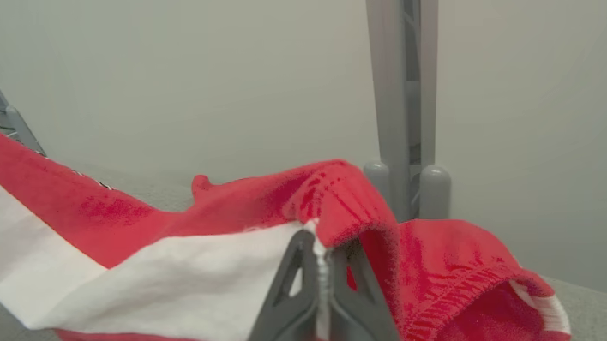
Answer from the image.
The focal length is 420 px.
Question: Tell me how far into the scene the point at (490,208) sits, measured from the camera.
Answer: That's 486 millimeters.

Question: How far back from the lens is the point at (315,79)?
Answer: It's about 500 millimeters away.

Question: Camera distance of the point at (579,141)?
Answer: 384 millimeters from the camera.

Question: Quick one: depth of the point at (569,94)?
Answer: Close to 366 millimeters.

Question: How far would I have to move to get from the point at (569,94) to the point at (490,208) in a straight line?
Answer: About 166 millimeters apart.

